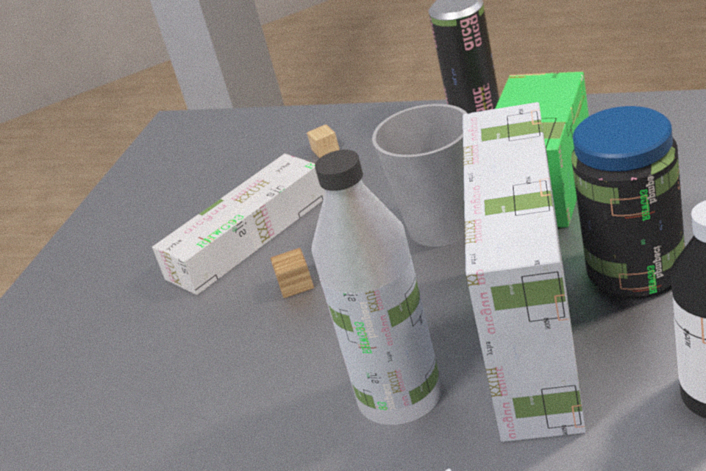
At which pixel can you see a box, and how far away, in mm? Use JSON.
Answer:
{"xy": [518, 275], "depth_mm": 711}

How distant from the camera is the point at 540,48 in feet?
10.429

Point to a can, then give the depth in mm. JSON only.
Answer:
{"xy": [465, 54], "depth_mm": 1096}

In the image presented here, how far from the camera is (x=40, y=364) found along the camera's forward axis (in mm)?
994

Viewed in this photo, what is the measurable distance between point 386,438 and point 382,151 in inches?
10.04

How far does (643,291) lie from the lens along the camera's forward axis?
880 mm

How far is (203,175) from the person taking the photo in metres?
1.206

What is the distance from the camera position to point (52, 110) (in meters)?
3.581

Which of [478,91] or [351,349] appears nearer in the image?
[351,349]

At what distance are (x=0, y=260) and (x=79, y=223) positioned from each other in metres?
1.819

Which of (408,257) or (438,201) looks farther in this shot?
(438,201)

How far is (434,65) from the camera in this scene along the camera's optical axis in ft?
10.640

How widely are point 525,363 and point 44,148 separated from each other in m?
2.833

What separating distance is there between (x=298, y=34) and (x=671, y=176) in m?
2.886

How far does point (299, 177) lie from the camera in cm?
108.0

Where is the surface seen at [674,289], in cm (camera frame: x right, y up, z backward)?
(20.8, -3.5, -73.5)

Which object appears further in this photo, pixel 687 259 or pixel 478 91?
pixel 478 91

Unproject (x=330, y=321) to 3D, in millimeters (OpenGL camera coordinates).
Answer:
(-19, -72, -953)

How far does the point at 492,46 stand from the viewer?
3.256 m
